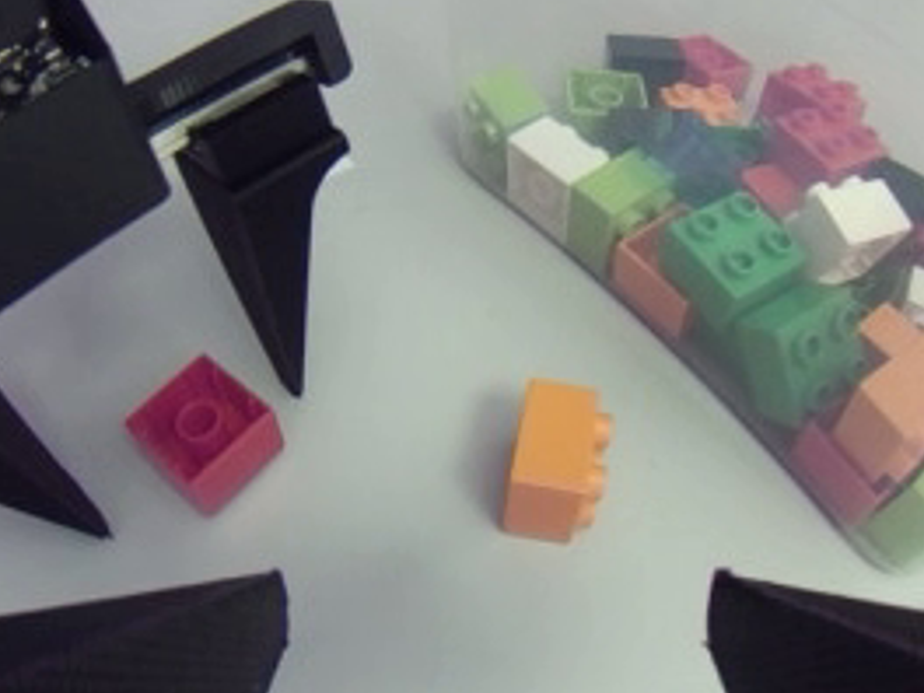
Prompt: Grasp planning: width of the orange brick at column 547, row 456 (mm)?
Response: 23mm

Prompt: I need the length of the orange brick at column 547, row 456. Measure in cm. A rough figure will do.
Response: 4cm

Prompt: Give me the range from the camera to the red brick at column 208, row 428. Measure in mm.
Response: 214mm

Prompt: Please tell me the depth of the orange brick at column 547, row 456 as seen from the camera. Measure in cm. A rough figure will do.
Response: 20cm

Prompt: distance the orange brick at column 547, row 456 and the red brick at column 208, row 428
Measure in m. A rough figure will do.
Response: 0.10m

